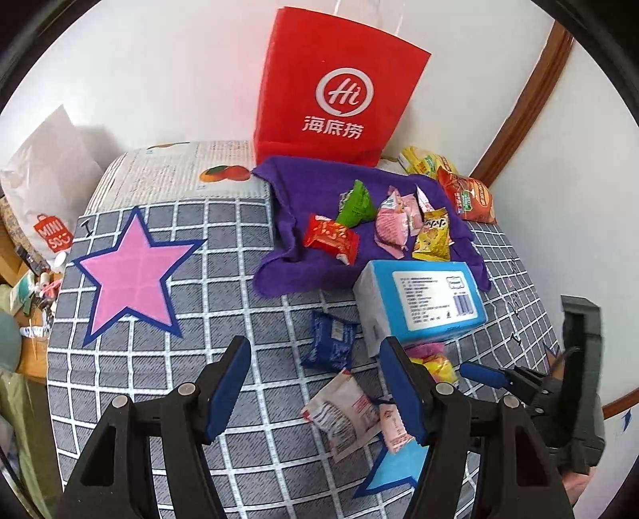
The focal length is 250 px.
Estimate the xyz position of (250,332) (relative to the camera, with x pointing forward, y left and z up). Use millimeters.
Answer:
(232, 63, -54)

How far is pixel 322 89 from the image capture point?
269 mm

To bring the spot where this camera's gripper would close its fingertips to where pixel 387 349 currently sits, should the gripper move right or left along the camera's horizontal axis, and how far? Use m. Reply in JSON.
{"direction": "right", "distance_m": 0.034}

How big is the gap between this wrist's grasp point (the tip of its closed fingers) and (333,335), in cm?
11.0

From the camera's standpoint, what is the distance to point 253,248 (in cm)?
28.2

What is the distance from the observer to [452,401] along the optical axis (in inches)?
2.55

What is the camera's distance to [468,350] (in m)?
0.283

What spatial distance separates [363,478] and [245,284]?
0.773 ft

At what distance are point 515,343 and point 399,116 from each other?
0.435 meters

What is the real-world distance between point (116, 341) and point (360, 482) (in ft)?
0.902

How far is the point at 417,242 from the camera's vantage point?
34.8 cm

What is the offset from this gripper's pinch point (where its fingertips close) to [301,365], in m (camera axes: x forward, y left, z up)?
(0.092, 0.012, -0.049)

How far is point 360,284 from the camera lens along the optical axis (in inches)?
10.55

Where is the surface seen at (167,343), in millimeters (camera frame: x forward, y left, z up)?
(201, 143, -64)

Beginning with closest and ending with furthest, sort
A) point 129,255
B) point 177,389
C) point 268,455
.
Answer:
point 177,389 → point 268,455 → point 129,255

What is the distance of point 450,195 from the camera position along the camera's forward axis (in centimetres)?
42.1

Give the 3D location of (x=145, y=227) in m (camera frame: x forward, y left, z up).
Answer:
(0.255, 0.215, 0.064)

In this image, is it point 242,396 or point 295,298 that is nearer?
point 242,396

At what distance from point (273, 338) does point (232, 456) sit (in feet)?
0.404

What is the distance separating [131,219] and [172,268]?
107mm

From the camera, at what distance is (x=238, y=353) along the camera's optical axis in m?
0.097

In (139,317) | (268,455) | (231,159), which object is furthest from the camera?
(231,159)

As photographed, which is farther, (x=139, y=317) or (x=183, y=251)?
(x=183, y=251)

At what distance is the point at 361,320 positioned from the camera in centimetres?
26.6

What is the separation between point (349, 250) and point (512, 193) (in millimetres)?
660

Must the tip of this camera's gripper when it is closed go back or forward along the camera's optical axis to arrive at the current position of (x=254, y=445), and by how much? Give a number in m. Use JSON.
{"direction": "forward", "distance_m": 0.044}

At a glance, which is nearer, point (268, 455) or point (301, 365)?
point (268, 455)
